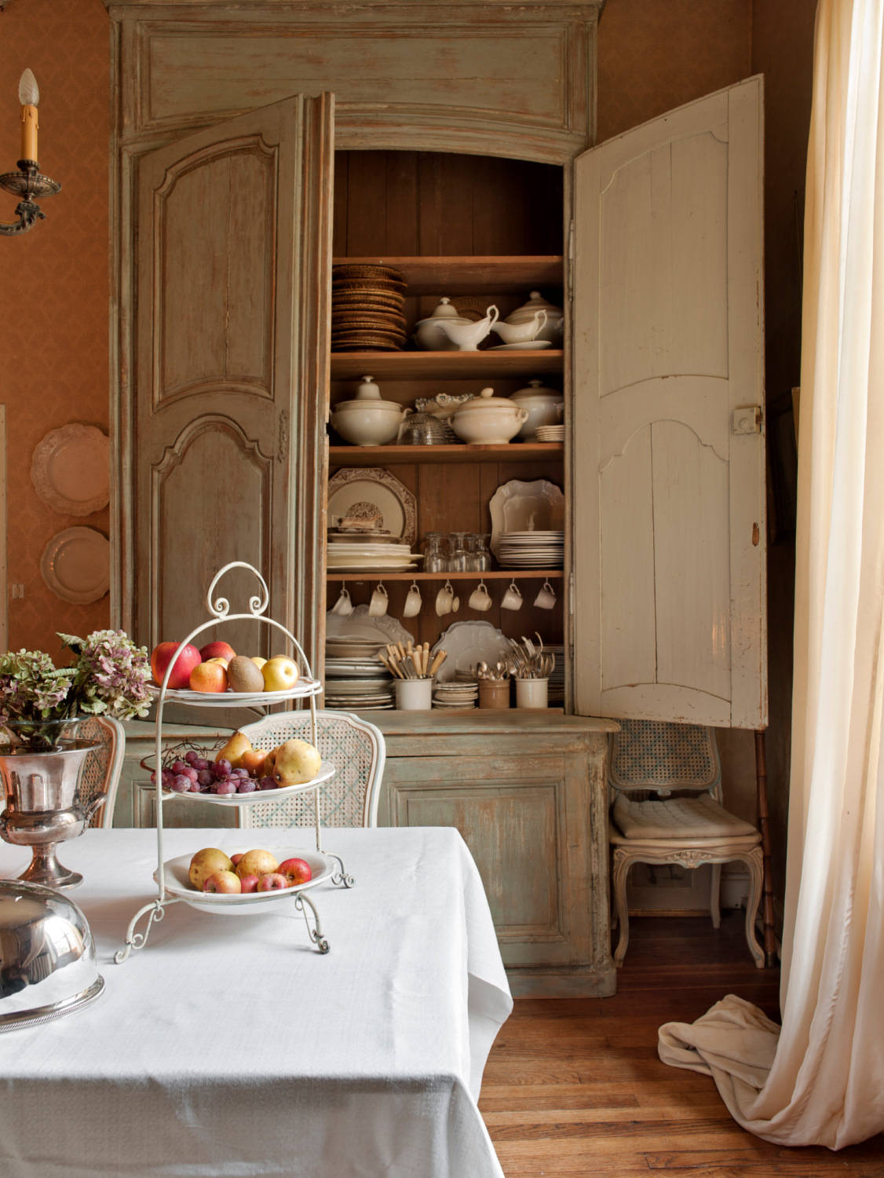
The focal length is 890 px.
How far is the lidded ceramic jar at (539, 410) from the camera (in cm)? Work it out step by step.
Opposite edges: (534, 379), (534, 441)
Physical size ≈ 21.7 cm
Size in the image = 441 - 379 = 62 px
Depth = focal length · physical size / size in the image = 890 · 21.7 / 62 = 311.5 cm
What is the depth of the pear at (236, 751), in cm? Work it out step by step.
Opposite edges: (242, 732), (215, 762)
Physical size ≈ 6.7 cm
Size in the image = √((242 - 215)² + (762 - 732)²) = 40 px
Depth = focal length · physical size / size in the image = 890 · 6.7 / 40 = 149.1 cm
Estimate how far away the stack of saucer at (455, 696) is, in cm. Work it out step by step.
Opposite edges: (432, 696), (477, 694)
Physical size ≈ 15.1 cm
Size in the image = √((477 - 432)² + (696 - 694)²) = 45 px
Depth = focal length · physical size / size in the image = 890 · 15.1 / 45 = 298.6 cm
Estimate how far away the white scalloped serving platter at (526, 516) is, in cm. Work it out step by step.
Opposite edges: (499, 486), (499, 560)
Physical size ≈ 27.2 cm
Size in the image = 560 - 486 = 74 px
Depth = focal length · physical size / size in the image = 890 · 27.2 / 74 = 327.1 cm
